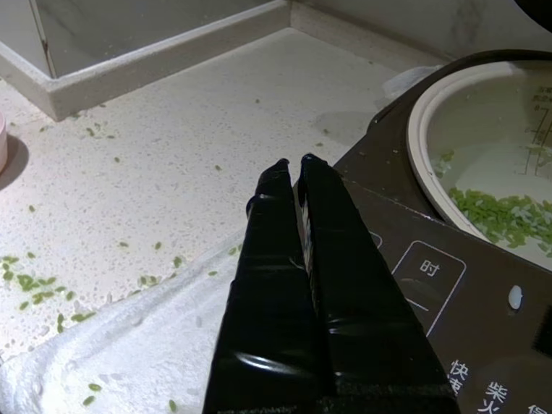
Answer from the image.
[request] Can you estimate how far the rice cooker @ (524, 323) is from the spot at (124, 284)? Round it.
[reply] approximately 32 centimeters
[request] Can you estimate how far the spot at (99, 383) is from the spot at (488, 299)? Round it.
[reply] approximately 27 centimeters
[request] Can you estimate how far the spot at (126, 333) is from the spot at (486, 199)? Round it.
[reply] approximately 30 centimeters
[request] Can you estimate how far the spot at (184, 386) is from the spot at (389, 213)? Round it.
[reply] approximately 21 centimeters
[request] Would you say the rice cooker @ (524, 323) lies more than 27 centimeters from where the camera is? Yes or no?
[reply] no
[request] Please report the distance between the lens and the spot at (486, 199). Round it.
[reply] approximately 38 centimeters
